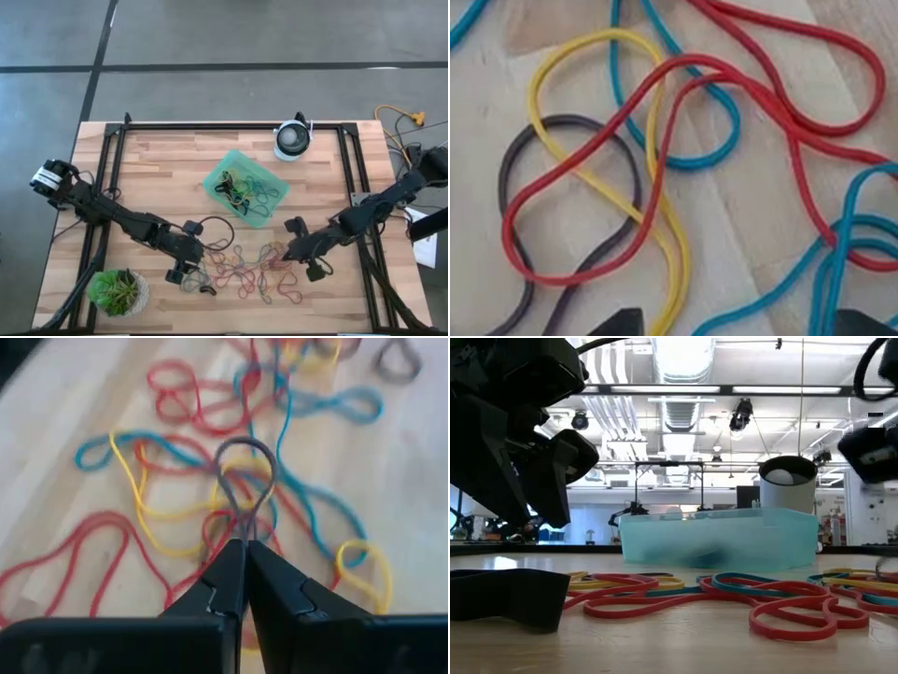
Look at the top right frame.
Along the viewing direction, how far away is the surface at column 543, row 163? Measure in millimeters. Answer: about 163 mm
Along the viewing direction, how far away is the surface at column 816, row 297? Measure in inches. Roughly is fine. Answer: about 6 in
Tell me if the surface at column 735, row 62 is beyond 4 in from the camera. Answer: yes
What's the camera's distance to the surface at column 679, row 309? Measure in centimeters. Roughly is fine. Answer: about 15 cm
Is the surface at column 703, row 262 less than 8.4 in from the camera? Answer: yes
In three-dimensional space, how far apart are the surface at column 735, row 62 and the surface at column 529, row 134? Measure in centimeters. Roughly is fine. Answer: about 6 cm
